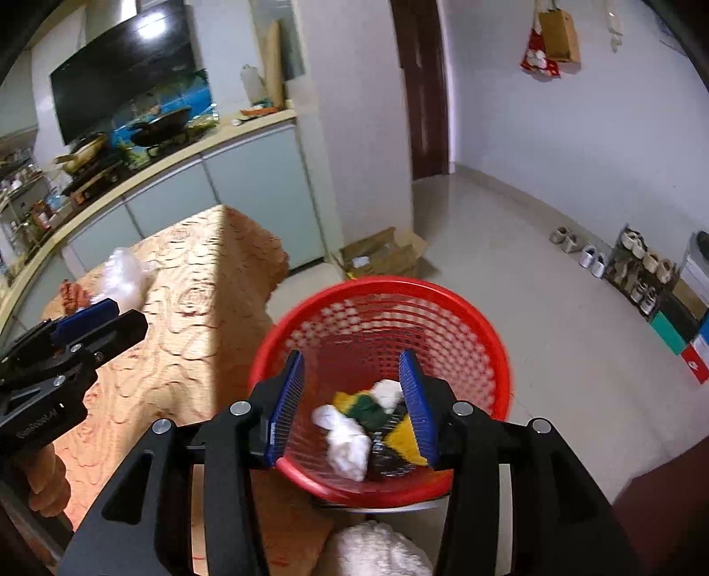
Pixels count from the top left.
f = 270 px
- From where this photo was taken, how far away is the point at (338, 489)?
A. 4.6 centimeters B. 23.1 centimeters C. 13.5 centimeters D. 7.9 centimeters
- C
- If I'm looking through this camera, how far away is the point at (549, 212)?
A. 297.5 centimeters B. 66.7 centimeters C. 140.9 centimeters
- C
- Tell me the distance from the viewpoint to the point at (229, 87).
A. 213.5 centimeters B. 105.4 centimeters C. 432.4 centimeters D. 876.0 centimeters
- B
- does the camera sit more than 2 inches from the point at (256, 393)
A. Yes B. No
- A
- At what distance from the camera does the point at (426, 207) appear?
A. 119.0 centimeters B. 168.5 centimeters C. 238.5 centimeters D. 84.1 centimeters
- B
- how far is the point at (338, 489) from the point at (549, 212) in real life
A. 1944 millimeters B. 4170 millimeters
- A
